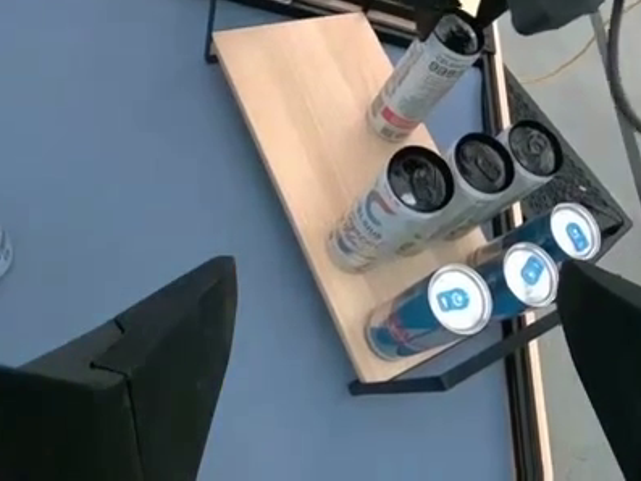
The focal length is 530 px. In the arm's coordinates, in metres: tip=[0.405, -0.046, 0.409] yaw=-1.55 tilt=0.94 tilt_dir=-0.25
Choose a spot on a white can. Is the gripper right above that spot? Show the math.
White can: pixel (433, 66)
Spot straight below the gripper: (207, 444)
Offset right in the picture: about 0.136 m
Offset up in the picture: about 0.300 m
Picture right, in the arm's axes = (cos(yaw), sin(yaw)) = (cos(-1.55), sin(-1.55)) = (0.021, -1.000)
Picture up, in the arm's axes = (-sin(yaw), cos(yaw)) = (1.000, 0.021)
Move = offset right * picture right + offset up * picture up = 0.136 * (0.021, -1.000) + 0.300 * (1.000, 0.021) = (0.303, -0.130) m
Target = tip + move = (0.405, -0.046) + (0.303, -0.130) = (0.708, -0.176) m
Distance to move = sqrt(0.303^2 + (-0.130)^2) = 0.330 m
Lined up (within 0.02 m)? 0.330 >= 0.02, so no
